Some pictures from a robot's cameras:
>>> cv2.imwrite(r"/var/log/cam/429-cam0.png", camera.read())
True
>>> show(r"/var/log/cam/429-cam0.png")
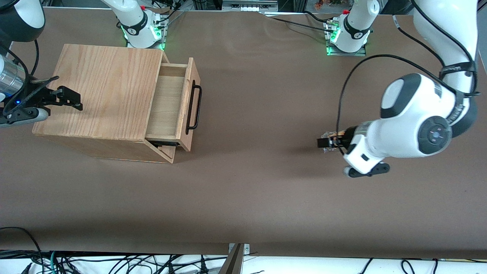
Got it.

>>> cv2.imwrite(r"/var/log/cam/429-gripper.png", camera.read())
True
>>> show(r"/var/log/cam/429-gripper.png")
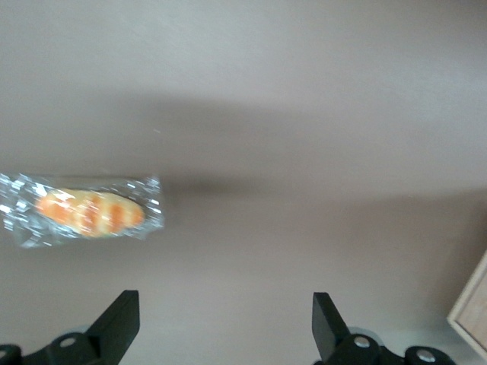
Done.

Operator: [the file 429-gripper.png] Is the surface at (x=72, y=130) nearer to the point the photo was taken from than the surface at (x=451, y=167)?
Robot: Yep
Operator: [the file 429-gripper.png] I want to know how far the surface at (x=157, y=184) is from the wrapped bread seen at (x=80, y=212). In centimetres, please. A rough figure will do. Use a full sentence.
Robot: The distance of the surface at (x=157, y=184) from the wrapped bread seen at (x=80, y=212) is about 11 centimeters.
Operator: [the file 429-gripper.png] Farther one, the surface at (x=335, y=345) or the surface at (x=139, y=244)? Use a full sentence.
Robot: As for the surface at (x=335, y=345) and the surface at (x=139, y=244), the farther away is the surface at (x=139, y=244).
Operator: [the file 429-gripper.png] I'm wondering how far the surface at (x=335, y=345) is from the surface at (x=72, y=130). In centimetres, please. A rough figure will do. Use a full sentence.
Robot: Measured point to point, the surface at (x=72, y=130) and the surface at (x=335, y=345) are 40 centimeters apart.
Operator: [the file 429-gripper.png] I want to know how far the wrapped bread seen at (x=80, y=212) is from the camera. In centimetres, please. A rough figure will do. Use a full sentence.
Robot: The z-distance from the camera to the wrapped bread seen at (x=80, y=212) is 40 centimeters.
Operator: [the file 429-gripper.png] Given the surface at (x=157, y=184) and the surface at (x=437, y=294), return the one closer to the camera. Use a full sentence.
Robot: Comparing how far the surface at (x=157, y=184) and the surface at (x=437, y=294) are from the camera, the nearer is the surface at (x=157, y=184).
